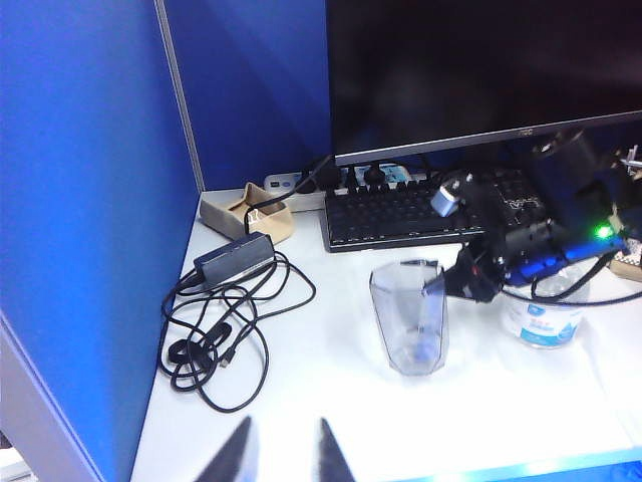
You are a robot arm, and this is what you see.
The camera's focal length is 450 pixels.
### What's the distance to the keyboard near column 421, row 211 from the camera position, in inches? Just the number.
28.8

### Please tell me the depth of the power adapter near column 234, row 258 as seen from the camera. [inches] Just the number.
25.5

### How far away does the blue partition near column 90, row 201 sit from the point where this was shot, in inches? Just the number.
15.8

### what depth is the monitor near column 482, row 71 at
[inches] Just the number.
25.4

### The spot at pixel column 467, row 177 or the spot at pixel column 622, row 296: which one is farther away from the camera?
spot at pixel column 622, row 296

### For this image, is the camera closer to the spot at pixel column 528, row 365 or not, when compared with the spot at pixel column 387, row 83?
Yes.

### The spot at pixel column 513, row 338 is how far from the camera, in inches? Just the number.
21.9

